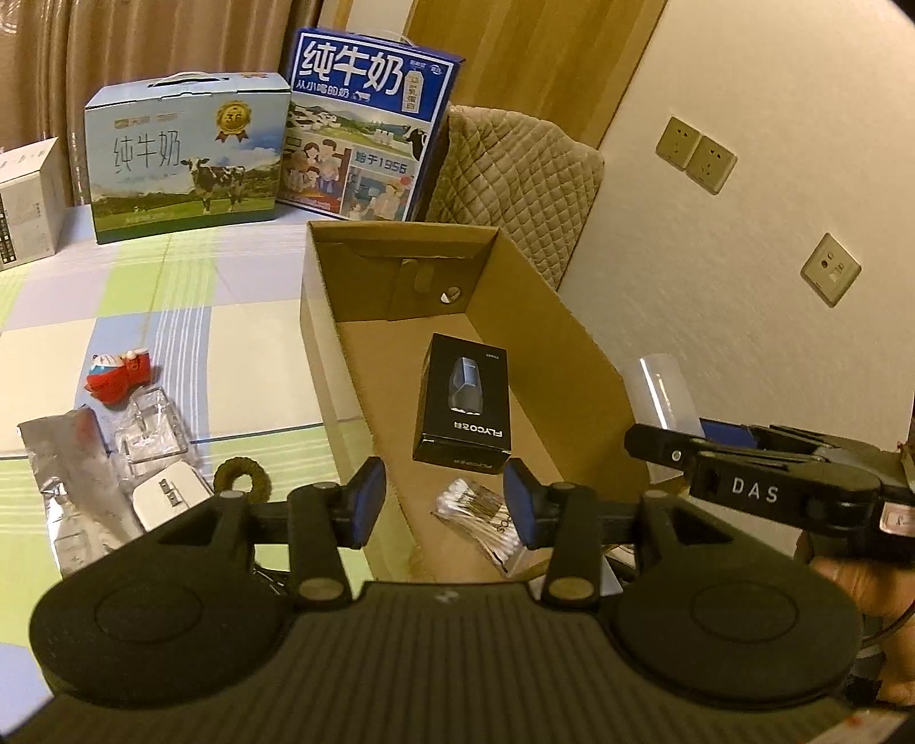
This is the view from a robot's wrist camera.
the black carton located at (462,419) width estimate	8.2 cm
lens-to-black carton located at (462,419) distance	36.4 cm
